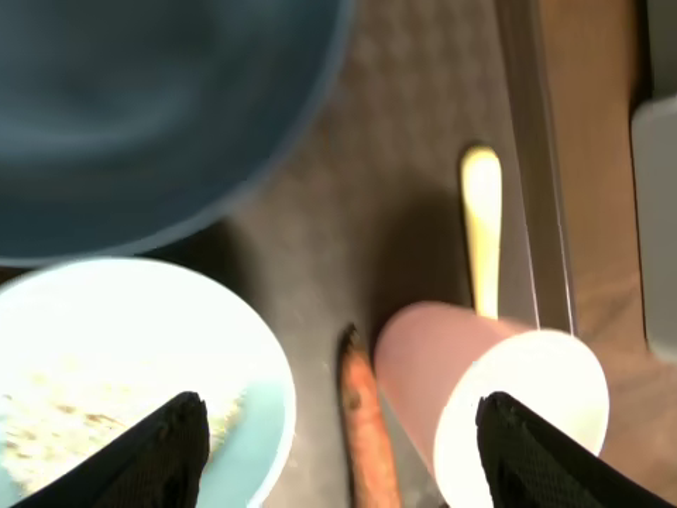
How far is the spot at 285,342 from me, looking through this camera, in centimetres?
22.2 cm.

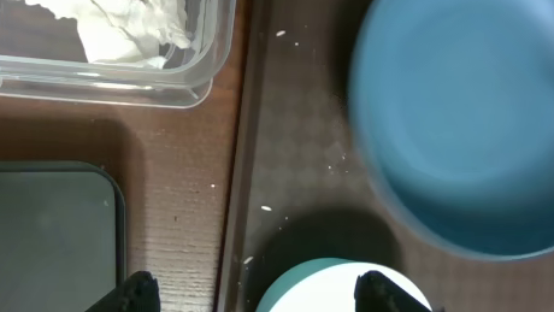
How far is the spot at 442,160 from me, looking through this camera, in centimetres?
28.0 cm.

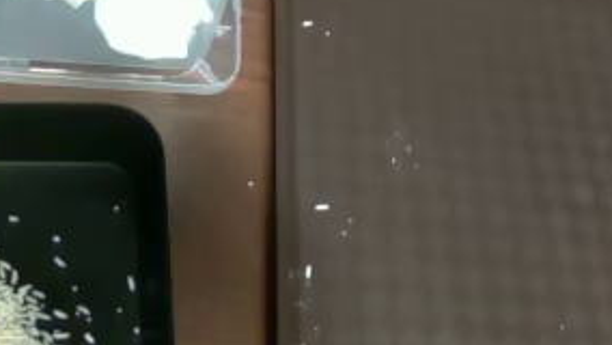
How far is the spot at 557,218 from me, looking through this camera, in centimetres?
40.0 cm.

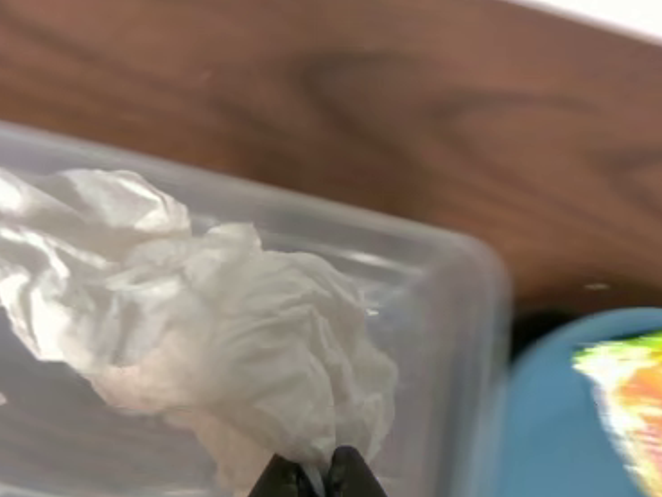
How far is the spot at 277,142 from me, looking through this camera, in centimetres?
32.8 cm.

